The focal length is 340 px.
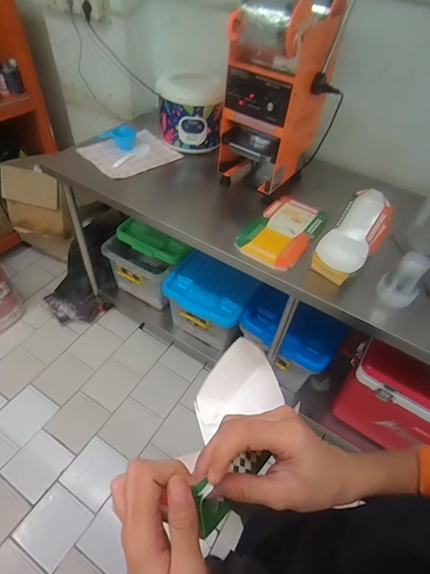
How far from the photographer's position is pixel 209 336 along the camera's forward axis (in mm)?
1530

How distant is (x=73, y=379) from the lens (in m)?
1.576

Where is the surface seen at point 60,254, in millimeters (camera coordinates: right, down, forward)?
(-859, -179, 1902)

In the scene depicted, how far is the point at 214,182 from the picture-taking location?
125.8 cm

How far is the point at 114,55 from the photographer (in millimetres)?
1422

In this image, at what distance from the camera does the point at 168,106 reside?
1.228 m

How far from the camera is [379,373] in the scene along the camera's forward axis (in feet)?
3.513

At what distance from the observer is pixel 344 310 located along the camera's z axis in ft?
2.822

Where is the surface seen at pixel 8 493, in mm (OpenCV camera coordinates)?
(-770, 766, 1272)

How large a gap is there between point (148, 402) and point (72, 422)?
0.319m

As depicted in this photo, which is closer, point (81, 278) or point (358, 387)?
point (358, 387)

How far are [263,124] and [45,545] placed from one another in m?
1.570

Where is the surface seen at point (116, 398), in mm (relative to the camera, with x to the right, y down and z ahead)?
(-440, 496, 1524)

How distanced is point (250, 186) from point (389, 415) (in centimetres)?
93.7

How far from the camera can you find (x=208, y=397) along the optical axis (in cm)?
44.7

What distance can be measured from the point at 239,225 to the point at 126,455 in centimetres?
100.0

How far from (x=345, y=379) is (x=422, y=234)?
599mm

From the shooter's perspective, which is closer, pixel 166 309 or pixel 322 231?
pixel 322 231

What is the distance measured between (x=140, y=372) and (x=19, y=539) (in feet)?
2.347

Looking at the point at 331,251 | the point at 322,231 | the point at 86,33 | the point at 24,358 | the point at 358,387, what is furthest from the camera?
the point at 24,358

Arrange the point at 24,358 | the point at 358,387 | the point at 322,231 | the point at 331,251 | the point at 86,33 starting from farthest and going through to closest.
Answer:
the point at 24,358 > the point at 86,33 > the point at 358,387 > the point at 322,231 > the point at 331,251

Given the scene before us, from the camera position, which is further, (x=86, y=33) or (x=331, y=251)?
(x=86, y=33)

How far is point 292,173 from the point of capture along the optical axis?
1.148m
